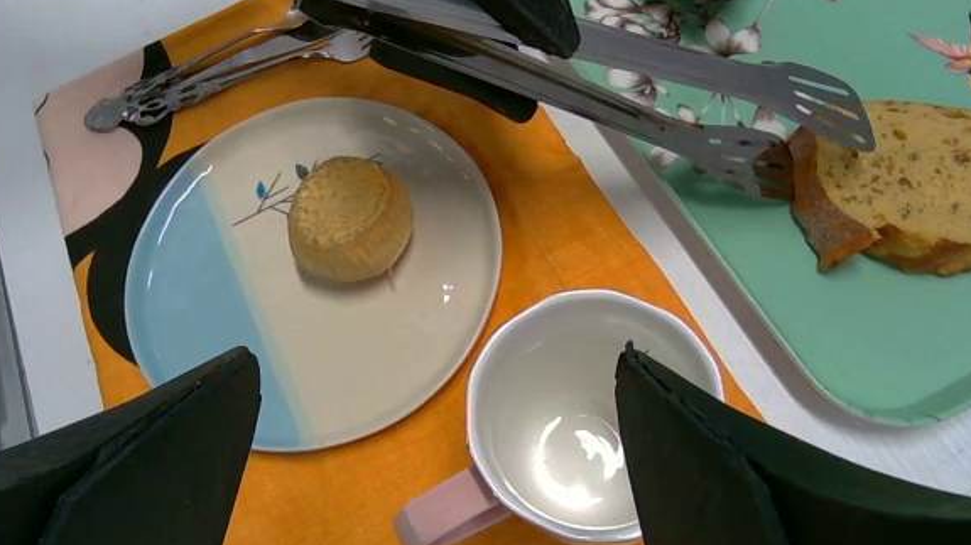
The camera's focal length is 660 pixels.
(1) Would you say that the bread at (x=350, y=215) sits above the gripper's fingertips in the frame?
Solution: yes
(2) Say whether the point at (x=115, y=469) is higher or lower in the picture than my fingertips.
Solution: lower
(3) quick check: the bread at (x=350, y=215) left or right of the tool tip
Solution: left
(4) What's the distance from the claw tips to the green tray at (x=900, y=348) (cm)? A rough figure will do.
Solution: 27
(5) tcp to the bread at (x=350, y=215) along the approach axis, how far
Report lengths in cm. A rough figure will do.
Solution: 15
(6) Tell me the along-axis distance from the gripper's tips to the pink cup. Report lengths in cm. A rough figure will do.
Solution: 5
